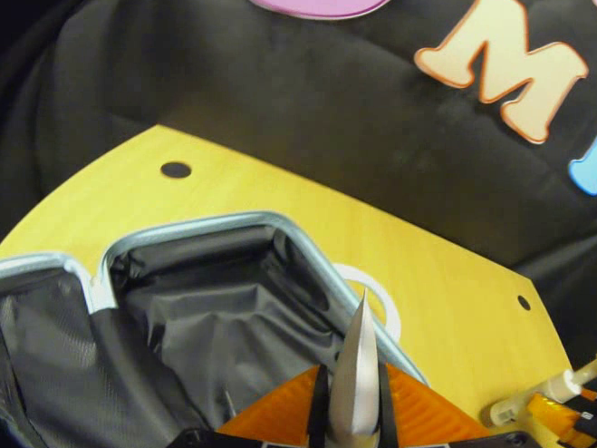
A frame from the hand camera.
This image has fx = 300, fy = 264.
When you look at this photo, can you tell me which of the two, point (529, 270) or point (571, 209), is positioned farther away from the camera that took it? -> Point (529, 270)
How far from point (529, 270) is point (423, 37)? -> Around 777 millimeters
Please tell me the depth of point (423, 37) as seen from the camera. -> Around 357 millimeters
